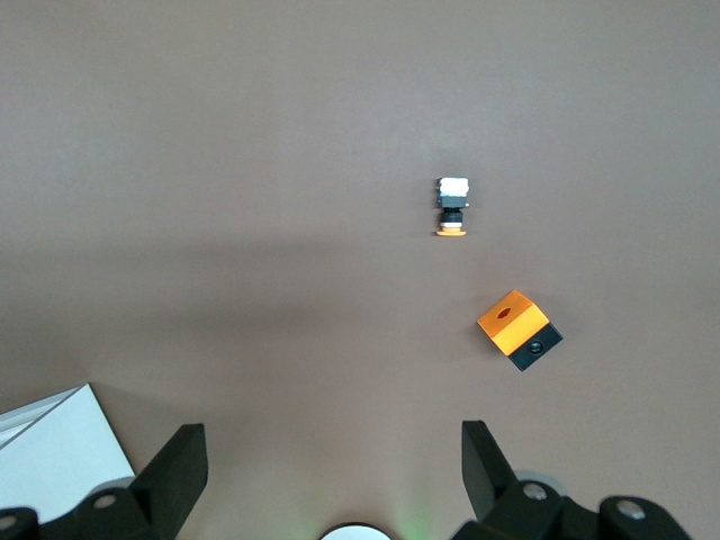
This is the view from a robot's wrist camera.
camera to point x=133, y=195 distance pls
about 0.592 m
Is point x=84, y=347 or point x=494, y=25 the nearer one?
point x=494, y=25
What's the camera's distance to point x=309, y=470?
about 0.685 m
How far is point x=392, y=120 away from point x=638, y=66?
about 0.328 m
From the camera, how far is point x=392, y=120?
about 0.575 m
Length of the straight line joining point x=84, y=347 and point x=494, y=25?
about 0.723 m
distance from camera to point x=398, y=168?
about 0.588 m
